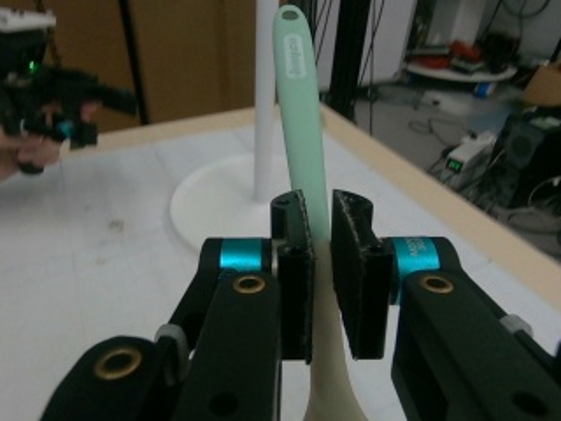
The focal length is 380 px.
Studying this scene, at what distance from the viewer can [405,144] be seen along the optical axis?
2039 millimetres

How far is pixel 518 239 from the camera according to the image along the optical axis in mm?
427

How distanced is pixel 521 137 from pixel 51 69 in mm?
1579

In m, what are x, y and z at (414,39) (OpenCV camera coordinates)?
(0.982, -1.254, 2.784)

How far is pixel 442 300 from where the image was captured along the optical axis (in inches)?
2.48

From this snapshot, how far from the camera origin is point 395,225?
17.11 inches

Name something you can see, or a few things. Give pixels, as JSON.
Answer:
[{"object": "utensil", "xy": [298, 106]}]

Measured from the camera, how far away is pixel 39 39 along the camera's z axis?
0.362 metres

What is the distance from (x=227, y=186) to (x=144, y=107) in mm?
1578

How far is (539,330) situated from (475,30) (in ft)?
10.093

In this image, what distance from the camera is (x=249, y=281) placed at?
69 millimetres

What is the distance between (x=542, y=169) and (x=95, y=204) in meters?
1.631

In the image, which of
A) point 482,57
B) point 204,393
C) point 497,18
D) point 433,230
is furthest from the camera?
point 497,18

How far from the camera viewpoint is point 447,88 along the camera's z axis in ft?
9.032

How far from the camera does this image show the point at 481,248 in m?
0.412

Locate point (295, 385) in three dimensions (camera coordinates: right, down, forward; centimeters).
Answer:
(1.1, 12.9, 28.0)

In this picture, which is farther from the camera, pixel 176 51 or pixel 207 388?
pixel 176 51

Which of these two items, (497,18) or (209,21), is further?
(497,18)
